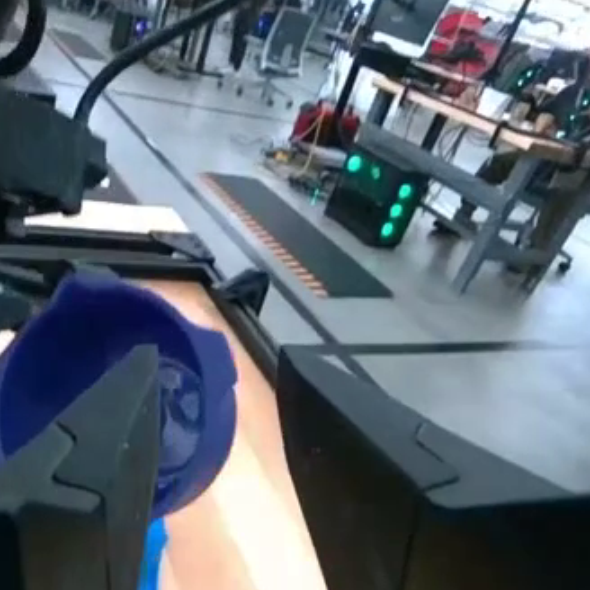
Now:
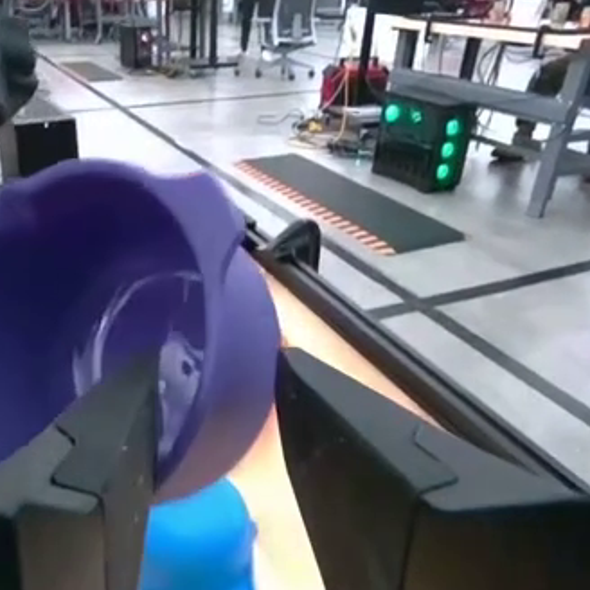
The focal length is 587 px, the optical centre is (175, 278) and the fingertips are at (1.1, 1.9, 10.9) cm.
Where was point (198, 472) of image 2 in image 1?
[185, 493]
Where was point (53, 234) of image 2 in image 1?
[94, 315]
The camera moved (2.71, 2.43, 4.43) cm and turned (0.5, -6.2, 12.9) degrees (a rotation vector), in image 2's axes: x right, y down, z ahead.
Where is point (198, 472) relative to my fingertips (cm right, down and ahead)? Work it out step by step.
In image 1: (185, 493)
Lens distortion: small
Without the rotation = (185, 493) rotated by (-0.5, 6.2, -12.9) degrees = (298, 486)
Shift in x = 298 - 198 = 100 px
Pixels from centre = 298 - 175 = 123 px
Depth = (focal length · move right - pixels from centre · move ahead) / shift = (587 · 2.71 - 123 · 4.43) / 100 = (1590.77 - 544.89) / 100 = 1045.88 / 100 = 10.5 cm
Right of the camera = (x - centre x) · depth / focal length = (198 - 175) · 10.5 / 587 = 0.4 cm
Down from the camera = (y - centre y) · depth / focal length = (472 - 278) · 10.5 / 587 = 3.5 cm
Offset = (right, down, depth) - fingertips = (0.4, 3.5, 10.5) - (1.1, 1.9, 10.9) = (-0.7, 1.6, -0.4) cm
Between the fingers? maybe
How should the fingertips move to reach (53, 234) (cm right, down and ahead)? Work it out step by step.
In image 1: (94, 315)
Lens distortion: small
Without the rotation = (94, 315) rotated by (-0.5, 6.2, -12.9) degrees = (168, 330)
Shift in x = 168 - 53 = 115 px
Pixels from centre = 168 - 175 = -7 px
Depth = (focal length · move right - pixels from centre · move ahead) / shift = (587 · 2.71 - (-7) · 4.43) / 115 = (1590.77 - (-31.01)) / 115 = 1621.78 / 115 = 14.1 cm
Right of the camera = (x - centre x) · depth / focal length = (53 - 175) · 14.1 / 587 = -2.9 cm
Down from the camera = (y - centre y) · depth / focal length = (234 - 278) · 14.1 / 587 = -1.1 cm
Offset = (right, down, depth) - fingertips = (-2.9, -1.1, 14.1) - (1.1, 1.9, 10.9) = (-4.0, -3.0, 3.2) cm
Between the fingers? no
